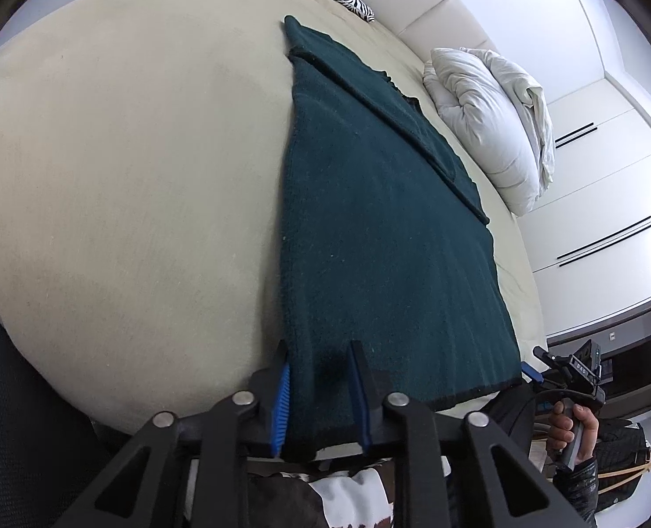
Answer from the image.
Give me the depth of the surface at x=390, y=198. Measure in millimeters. The camera is 227 millimeters from the surface at x=390, y=198.
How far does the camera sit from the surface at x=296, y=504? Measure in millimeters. Looks like 157 millimeters.
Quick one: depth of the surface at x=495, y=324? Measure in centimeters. The depth is 32.8 centimeters.
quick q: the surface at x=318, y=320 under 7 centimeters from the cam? no
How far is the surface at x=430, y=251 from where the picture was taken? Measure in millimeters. That's 247 millimeters.
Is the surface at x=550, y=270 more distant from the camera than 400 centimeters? no
